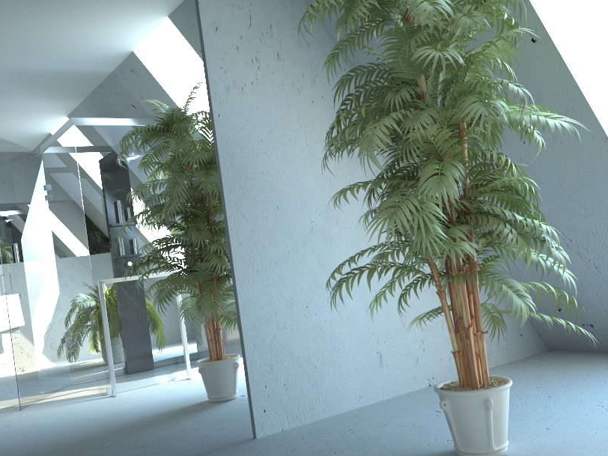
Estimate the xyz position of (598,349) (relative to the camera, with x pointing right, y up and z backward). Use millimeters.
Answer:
(1803, -743, -4047)

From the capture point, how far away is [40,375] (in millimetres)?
2612

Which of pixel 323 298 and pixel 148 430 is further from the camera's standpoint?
pixel 323 298

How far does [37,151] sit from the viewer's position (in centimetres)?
271

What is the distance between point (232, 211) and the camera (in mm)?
3163

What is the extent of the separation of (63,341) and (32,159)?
748 millimetres

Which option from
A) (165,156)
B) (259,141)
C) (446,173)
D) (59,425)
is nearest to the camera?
(446,173)

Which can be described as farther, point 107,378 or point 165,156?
point 165,156

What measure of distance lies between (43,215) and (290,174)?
122 centimetres

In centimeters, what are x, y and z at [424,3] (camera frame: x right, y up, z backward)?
(40, 73, -220)

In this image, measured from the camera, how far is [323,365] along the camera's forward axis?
335 centimetres

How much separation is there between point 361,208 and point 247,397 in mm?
1181

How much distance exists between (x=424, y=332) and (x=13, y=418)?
218 centimetres

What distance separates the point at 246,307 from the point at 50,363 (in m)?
0.91

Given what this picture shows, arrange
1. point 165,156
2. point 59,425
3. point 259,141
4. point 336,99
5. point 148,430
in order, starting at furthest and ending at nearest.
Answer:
point 336,99, point 259,141, point 165,156, point 148,430, point 59,425

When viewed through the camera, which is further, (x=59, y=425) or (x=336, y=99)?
(x=336, y=99)

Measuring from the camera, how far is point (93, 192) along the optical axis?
111 inches

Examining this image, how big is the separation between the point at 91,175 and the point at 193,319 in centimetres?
77

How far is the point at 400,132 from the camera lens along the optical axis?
232cm

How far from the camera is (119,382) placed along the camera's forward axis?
9.12 feet

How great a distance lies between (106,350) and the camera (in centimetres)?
277

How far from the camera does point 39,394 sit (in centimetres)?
260

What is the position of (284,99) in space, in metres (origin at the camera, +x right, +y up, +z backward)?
(-0.10, 0.66, -3.41)
